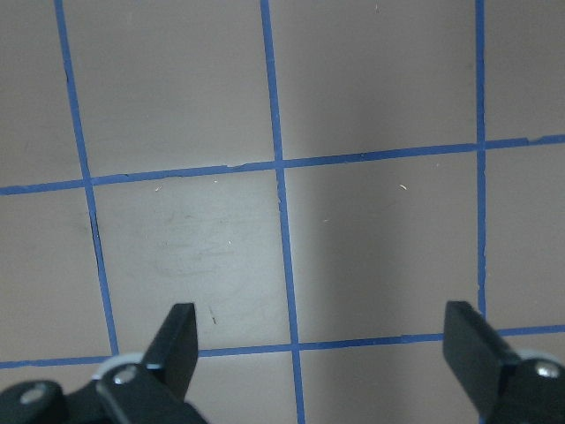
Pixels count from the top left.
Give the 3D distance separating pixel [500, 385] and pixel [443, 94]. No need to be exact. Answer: 436 mm.
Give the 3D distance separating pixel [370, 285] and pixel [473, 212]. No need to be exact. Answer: 155 mm.
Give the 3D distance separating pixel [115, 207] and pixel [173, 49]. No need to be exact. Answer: 205 mm.
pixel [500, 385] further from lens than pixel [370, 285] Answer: Nope.
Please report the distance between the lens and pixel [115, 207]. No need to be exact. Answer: 518 mm.
